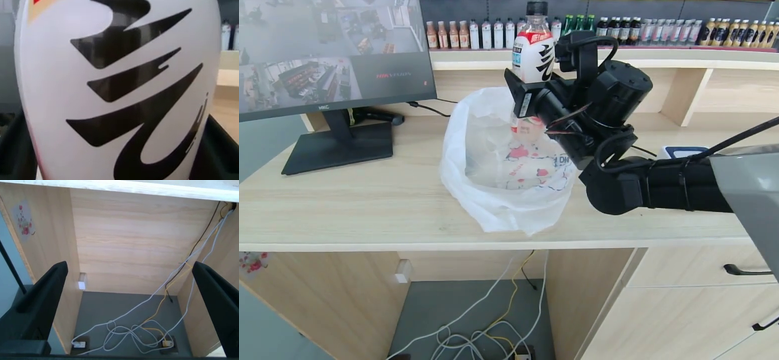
In this image, the depth of point (11,67) is roughly 34.6 cm.
Relative to the camera, point (229,26) sits at a depth of 180.3 cm.
Seen from the camera, point (8,53) lies at a depth of 34.4 cm.
The z-distance from the camera to point (231,17) is 185.7 cm.
Going straight from point (11,67) to point (231,17) covers 183.1 cm.
